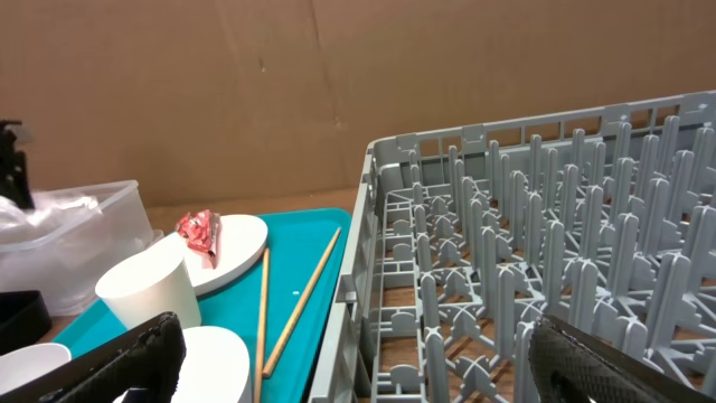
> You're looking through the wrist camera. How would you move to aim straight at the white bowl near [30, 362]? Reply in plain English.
To line the gripper up with the white bowl near [30, 362], it should move 29.7 centimetres left and 20.0 centimetres down.
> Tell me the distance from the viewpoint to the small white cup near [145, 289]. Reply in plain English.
The camera is separated from the small white cup near [145, 289] by 31.2 centimetres.
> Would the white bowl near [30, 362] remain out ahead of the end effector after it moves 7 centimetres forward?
yes
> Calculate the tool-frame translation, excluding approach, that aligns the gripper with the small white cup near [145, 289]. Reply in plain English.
The in-plane displacement from the gripper axis to the small white cup near [145, 289] amounts to 18.2 centimetres left and 12.9 centimetres down.
